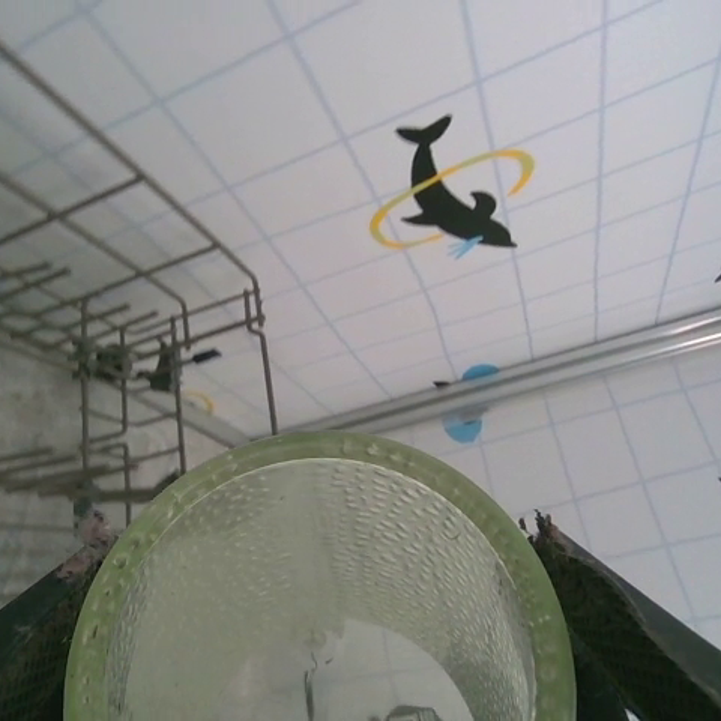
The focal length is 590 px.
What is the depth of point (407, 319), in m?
0.595
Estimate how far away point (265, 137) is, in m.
0.373
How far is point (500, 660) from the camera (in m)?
0.089
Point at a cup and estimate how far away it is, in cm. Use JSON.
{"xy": [319, 601], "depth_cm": 12.4}
